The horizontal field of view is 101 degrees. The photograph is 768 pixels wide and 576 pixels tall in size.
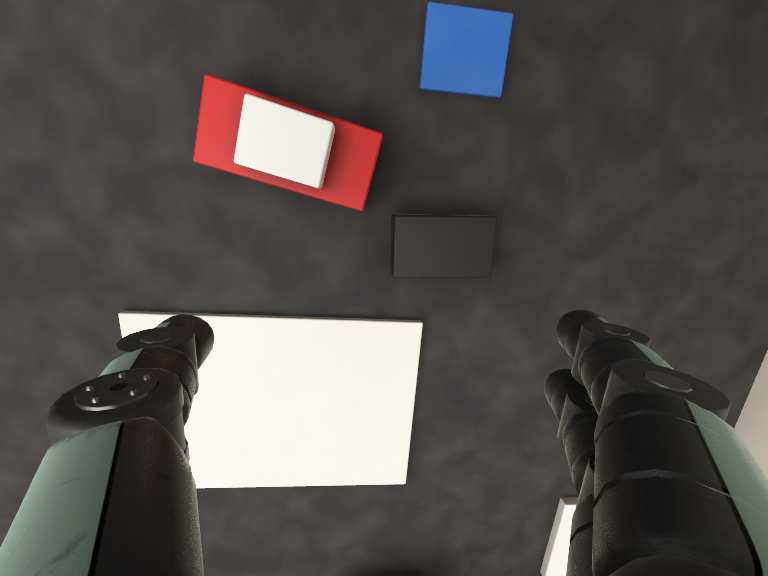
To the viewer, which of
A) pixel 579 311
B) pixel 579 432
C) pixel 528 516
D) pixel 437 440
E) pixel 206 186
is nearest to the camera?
pixel 579 432

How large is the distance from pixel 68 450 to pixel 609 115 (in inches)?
15.39

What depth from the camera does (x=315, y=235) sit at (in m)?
0.289

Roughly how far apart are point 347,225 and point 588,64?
247 mm

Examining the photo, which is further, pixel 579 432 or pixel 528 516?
pixel 528 516

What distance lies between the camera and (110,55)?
240mm

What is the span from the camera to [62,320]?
29.0 cm

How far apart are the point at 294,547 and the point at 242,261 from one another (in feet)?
1.163

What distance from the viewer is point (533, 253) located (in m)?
0.311

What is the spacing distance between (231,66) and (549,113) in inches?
10.51

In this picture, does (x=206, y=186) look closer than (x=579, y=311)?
No

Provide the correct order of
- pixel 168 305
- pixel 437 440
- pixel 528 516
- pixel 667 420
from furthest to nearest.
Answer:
pixel 528 516 → pixel 437 440 → pixel 168 305 → pixel 667 420

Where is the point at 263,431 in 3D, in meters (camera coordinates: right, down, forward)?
(-0.125, 0.149, 0.330)

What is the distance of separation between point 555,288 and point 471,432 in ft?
0.608

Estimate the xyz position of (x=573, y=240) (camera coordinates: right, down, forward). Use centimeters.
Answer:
(18.6, -4.7, 31.1)

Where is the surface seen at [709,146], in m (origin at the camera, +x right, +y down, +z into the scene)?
(0.306, -0.133, 0.298)

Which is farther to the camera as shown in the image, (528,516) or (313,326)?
(528,516)

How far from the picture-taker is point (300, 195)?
0.279m

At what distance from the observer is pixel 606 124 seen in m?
0.285

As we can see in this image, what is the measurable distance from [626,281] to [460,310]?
0.578 ft

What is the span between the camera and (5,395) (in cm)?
30.4

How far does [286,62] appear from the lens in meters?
0.251

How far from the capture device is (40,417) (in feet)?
1.028
